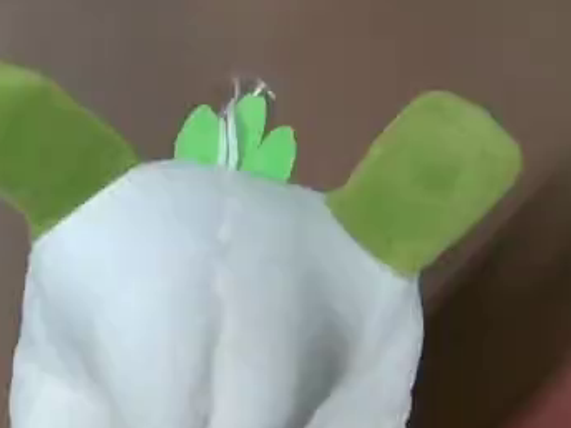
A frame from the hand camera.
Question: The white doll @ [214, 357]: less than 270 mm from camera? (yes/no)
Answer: Yes

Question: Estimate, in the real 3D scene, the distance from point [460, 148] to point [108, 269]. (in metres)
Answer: 0.09 m

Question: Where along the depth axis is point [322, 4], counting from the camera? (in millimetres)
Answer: 352 mm

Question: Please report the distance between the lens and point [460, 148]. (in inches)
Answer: 7 in

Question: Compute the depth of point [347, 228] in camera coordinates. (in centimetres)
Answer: 17 cm

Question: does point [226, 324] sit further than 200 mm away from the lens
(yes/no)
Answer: No

